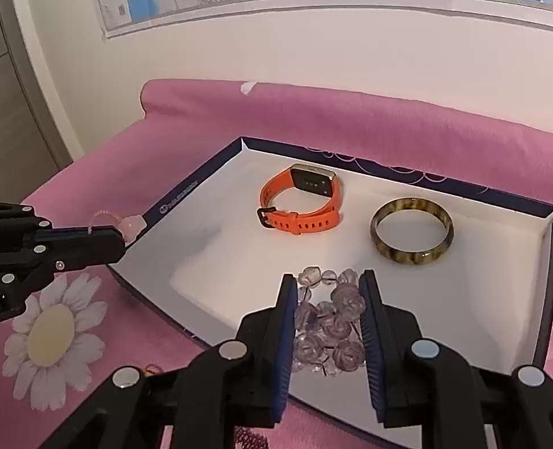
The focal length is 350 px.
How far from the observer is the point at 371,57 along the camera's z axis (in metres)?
0.31

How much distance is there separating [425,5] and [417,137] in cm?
12.8

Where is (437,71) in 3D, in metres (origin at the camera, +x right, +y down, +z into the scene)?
(0.146, -0.141, 0.276)

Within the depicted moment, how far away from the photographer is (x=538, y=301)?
0.17m

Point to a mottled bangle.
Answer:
[413, 239]

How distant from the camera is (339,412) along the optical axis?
16.9 cm

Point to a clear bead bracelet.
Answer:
[328, 332]

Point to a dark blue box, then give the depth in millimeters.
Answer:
(547,306), 150 millimeters

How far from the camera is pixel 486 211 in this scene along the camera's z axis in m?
0.23

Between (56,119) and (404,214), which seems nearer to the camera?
(404,214)

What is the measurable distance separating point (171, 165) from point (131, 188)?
57 millimetres

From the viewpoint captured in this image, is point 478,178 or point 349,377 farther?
point 478,178

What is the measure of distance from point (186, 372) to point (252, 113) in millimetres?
404

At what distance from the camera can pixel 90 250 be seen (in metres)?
0.17

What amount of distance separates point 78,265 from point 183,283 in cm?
10.3

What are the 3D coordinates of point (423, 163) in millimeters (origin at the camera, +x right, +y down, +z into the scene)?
(143, -60, 319)

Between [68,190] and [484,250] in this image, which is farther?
[68,190]

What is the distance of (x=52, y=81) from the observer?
1.13 m

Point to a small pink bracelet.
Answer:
(127, 227)

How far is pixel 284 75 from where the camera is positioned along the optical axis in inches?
15.78

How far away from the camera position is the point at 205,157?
0.40m

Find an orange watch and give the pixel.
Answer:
(301, 203)
